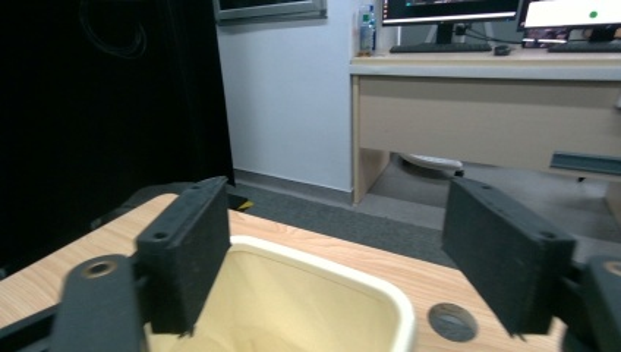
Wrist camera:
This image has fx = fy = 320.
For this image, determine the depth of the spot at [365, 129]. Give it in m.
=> About 1.530 meters from the camera.
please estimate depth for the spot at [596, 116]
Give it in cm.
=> It's roughly 106.7 centimeters from the lens.
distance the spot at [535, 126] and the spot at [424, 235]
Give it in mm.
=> Looks like 611 millimeters.
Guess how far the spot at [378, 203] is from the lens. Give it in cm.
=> Roughly 168.0 centimeters.
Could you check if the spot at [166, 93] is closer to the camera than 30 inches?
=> no
